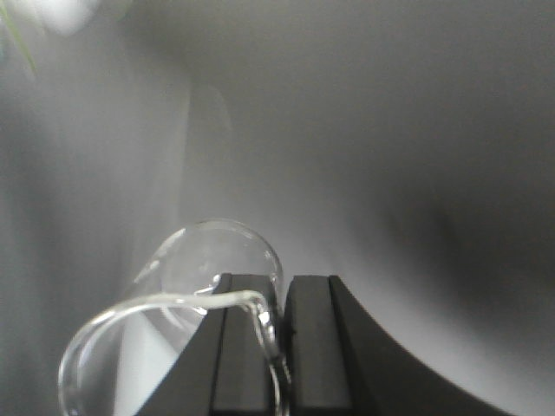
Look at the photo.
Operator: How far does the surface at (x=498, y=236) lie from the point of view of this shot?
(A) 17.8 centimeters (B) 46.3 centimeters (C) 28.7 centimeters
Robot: C
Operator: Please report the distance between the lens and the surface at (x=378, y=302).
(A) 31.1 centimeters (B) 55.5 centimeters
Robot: A
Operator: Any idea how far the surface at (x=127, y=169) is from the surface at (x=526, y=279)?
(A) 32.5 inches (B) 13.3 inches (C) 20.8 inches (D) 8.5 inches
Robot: B
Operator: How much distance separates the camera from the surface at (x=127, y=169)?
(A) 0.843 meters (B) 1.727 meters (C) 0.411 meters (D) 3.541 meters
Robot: C
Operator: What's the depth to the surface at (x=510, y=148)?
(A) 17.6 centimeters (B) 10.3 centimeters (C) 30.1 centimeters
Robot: C
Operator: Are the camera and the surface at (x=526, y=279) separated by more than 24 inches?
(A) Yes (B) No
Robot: B
